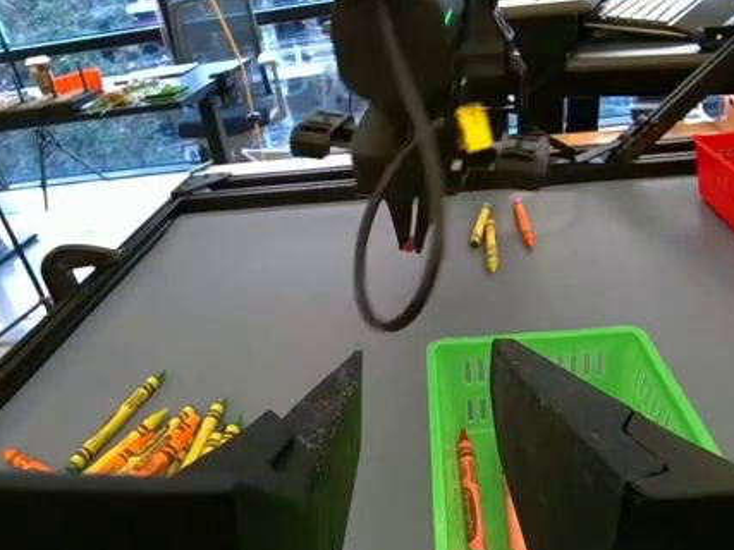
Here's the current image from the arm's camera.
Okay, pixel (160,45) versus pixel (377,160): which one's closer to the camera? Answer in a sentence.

Between pixel (160,45) and pixel (377,160), the one closer to the camera is pixel (377,160).

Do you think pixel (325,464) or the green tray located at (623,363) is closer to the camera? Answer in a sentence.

Of pixel (325,464) and the green tray located at (623,363), the one in front from the camera's view is pixel (325,464).

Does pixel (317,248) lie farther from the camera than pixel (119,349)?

yes

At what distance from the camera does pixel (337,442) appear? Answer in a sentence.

Along the camera's viewing axis, pixel (337,442) is 7.5 centimetres out.

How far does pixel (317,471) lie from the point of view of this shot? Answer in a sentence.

Pixel (317,471) lies at roughly 6.3 centimetres from the camera.

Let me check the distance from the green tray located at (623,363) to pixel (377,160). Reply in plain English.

Straight-line distance, the green tray located at (623,363) to pixel (377,160): 17.5 centimetres.

